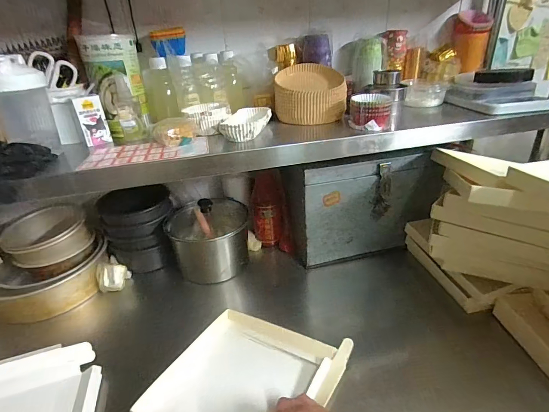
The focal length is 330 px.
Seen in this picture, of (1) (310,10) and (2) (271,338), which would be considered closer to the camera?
(2) (271,338)

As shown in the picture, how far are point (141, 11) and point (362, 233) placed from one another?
2.189 ft

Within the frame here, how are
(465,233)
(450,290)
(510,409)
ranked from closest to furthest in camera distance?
(510,409), (465,233), (450,290)

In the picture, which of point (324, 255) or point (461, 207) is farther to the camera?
point (324, 255)

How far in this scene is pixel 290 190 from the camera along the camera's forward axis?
0.80 meters

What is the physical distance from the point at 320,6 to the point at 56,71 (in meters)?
0.56

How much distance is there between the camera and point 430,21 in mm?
804

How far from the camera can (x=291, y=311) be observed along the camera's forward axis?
0.84 metres

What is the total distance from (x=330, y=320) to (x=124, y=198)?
57.0 centimetres

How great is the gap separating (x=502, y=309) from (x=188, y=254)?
0.62 metres

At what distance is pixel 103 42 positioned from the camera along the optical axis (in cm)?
59.9

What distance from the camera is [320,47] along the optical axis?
71.8 centimetres

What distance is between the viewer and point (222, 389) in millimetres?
521

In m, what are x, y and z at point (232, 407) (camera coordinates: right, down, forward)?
(-0.063, 0.303, 0.494)

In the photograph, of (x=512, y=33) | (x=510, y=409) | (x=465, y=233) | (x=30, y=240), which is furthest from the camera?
(x=512, y=33)

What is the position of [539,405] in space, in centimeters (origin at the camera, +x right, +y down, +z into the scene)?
(37.8, 28.5, 45.8)

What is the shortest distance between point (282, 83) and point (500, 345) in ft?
2.05

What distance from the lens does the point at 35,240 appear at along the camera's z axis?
0.75 metres

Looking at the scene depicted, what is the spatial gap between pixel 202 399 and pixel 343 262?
1.362ft

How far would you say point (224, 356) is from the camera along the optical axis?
0.56 m

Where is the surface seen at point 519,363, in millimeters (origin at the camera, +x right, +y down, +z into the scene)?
(395, 253, 518)

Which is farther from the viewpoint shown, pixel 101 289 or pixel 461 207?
pixel 101 289

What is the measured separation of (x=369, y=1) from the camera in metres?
0.77
